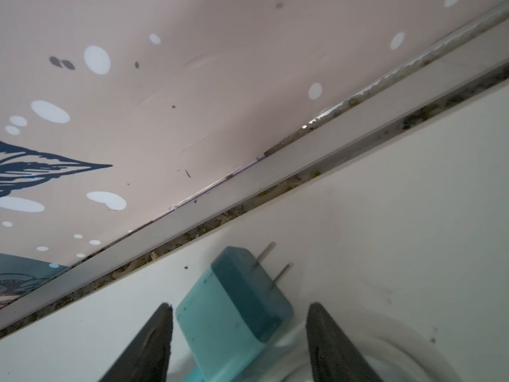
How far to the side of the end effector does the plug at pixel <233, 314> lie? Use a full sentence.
Measured sideways from the fingers, the position of the plug at pixel <233, 314> is 2 mm to the left.
